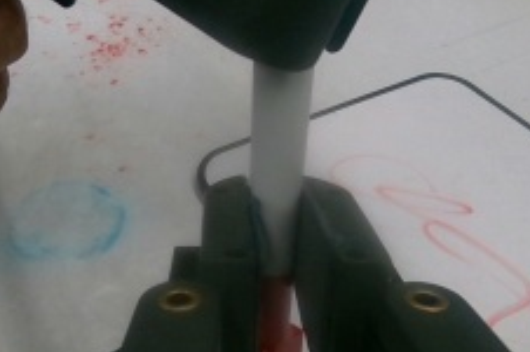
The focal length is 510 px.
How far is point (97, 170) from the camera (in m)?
0.234
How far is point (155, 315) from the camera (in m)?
0.068
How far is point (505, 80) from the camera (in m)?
0.279
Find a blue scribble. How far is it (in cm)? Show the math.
Location: (69, 224)
Opposite edges: (12, 220), (125, 220)
Apparent size = 125 − 12 = 113 px
Physical size ≈ 4.8 cm
Depth = focal length × physical size ÷ apparent size = 510 × 4.8 ÷ 113 = 21.7 cm
